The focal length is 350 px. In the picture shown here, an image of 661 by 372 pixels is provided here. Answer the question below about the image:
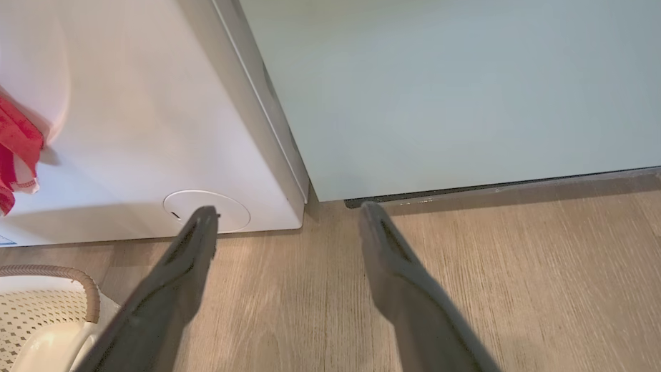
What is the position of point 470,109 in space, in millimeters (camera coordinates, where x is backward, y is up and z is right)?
(-293, 62, 113)

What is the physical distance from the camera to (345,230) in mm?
489

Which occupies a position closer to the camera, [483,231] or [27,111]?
[27,111]

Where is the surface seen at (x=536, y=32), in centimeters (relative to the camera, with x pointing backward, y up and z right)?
(-23.5, 10.1, 13.5)

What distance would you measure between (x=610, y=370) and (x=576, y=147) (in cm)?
21.7

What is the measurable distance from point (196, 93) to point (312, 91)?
0.093m

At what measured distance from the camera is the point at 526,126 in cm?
31.2

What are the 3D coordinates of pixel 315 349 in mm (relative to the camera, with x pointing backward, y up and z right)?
(-411, -186, -17)

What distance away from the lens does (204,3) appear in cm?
21.3

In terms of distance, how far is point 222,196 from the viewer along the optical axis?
39.9 centimetres

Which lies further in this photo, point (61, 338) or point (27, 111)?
point (61, 338)

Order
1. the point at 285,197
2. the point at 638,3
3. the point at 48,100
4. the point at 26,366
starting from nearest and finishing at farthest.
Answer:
the point at 638,3 → the point at 48,100 → the point at 285,197 → the point at 26,366

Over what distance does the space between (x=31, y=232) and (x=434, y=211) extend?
0.607 meters

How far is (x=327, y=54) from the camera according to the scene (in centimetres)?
24.1

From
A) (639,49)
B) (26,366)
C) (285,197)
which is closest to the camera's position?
(639,49)

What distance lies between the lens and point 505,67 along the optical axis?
0.258 meters

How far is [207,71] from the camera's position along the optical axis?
24.6 centimetres

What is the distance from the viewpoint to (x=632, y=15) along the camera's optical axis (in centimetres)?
22.7

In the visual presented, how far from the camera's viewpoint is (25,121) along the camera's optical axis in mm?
297

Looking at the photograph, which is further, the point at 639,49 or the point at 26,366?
the point at 26,366

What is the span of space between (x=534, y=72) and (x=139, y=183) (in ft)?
1.285

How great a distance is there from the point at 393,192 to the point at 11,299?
20.41 inches

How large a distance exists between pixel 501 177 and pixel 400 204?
0.480ft
